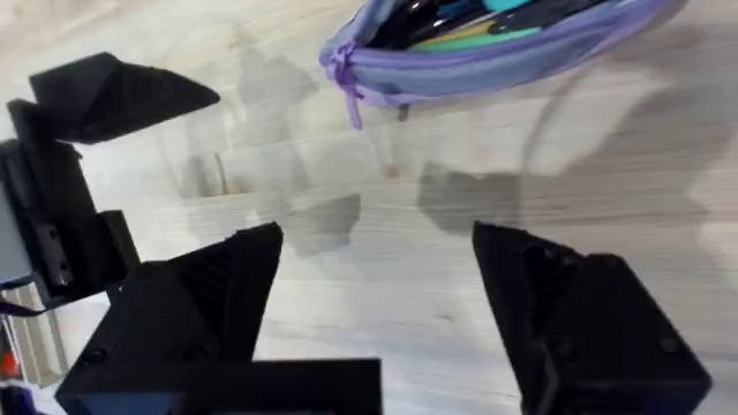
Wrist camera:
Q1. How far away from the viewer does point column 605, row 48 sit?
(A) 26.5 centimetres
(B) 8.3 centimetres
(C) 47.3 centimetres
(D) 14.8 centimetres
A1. (A)

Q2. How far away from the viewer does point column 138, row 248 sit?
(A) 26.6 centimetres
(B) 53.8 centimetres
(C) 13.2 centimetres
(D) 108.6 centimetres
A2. (B)

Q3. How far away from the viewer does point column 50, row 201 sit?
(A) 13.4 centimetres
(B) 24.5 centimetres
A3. (B)

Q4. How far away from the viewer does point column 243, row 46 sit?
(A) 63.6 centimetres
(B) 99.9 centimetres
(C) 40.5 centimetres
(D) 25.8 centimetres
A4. (C)

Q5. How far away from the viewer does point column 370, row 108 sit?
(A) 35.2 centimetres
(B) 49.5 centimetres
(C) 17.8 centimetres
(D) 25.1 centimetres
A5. (A)

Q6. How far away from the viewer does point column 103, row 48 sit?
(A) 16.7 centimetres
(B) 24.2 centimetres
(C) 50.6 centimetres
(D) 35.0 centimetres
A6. (C)

